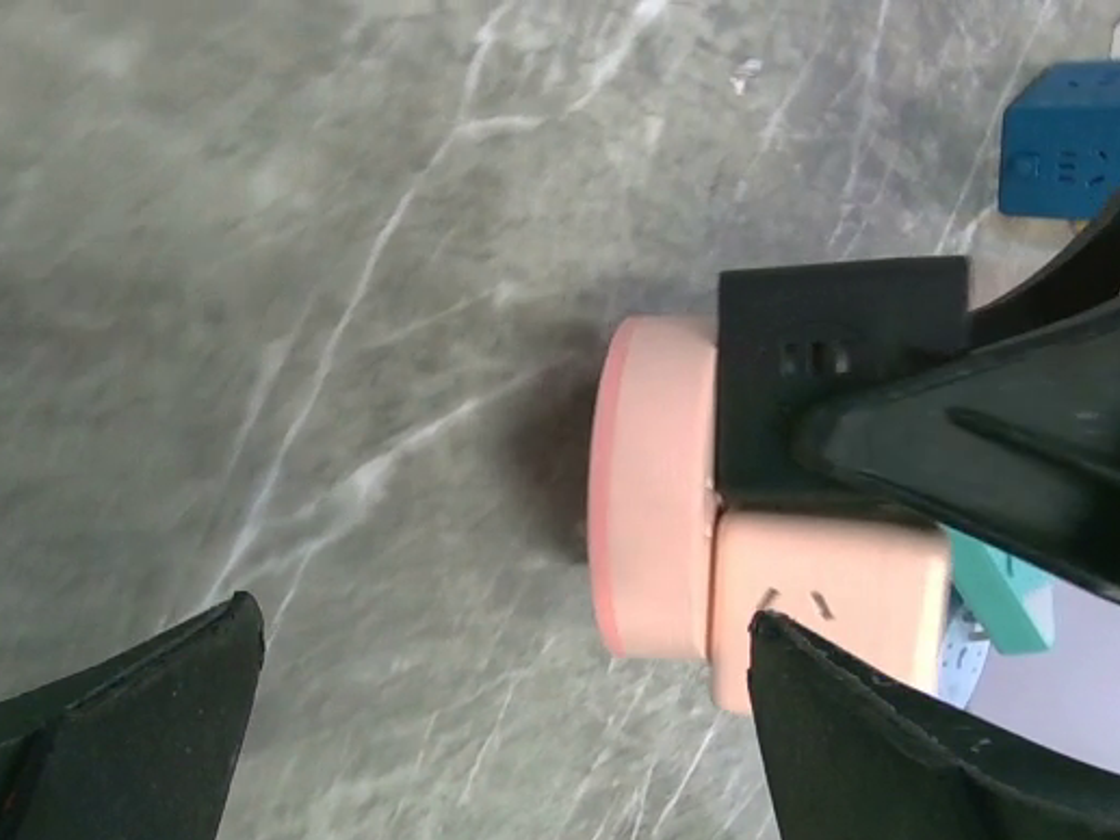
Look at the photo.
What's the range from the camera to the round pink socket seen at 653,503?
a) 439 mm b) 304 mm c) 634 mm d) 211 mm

d

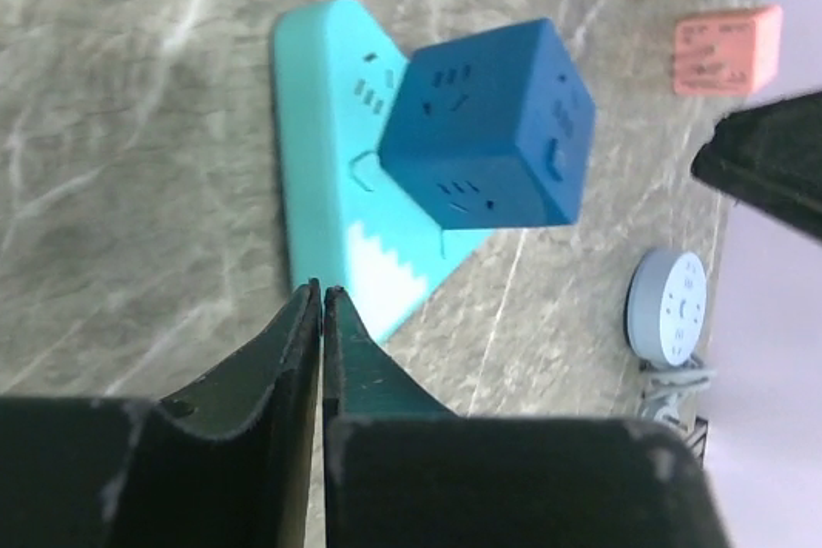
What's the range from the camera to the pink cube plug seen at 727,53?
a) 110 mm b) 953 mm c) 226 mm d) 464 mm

d

